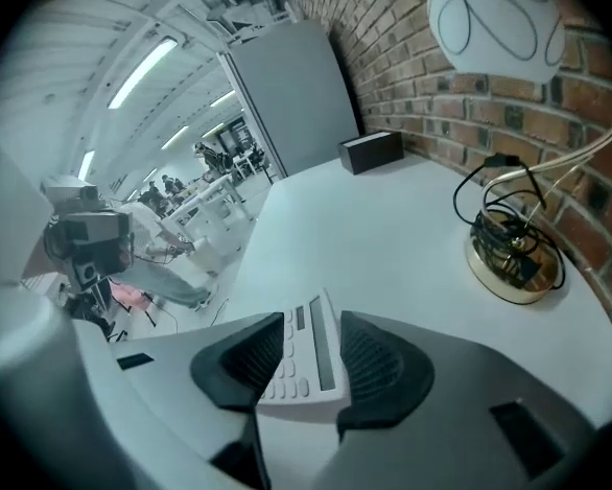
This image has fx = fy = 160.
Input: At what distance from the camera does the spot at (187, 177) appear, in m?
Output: 3.873 metres
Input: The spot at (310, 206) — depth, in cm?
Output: 44.8 centimetres
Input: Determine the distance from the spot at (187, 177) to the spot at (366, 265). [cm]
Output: 550.4 centimetres
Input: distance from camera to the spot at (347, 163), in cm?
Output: 49.9 centimetres
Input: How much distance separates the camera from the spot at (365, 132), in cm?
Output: 79.7 centimetres
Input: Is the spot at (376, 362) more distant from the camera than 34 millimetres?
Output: yes
